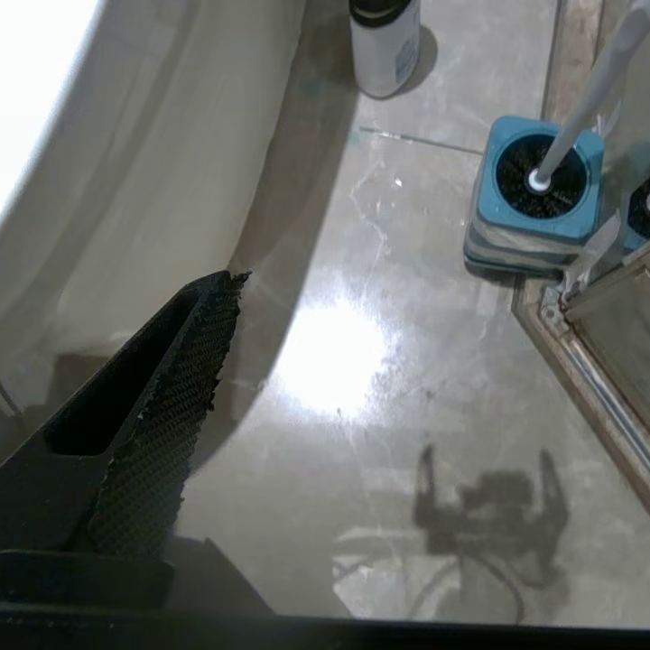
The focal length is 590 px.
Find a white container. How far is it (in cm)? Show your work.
Location: (381, 66)
Opposite edges: (353, 48), (418, 48)
Span in the image = 418 - 353 = 65 px
Physical span ≈ 7.2 cm
Depth = focal length * physical span / span in the image = 590 * 7.2 / 65 = 65.4 cm
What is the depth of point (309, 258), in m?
0.66
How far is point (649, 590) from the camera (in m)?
0.57
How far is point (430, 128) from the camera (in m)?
0.70
